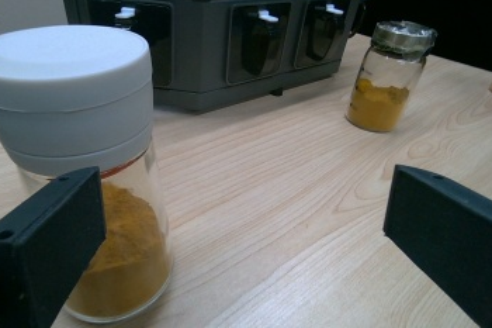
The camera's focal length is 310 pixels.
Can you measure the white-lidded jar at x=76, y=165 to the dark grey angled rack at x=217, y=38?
~25.3 centimetres
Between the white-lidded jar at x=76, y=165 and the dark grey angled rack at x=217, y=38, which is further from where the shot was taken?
the dark grey angled rack
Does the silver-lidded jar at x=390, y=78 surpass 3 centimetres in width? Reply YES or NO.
YES
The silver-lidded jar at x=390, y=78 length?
~11.4 centimetres
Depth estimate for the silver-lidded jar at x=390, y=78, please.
~30.5 centimetres
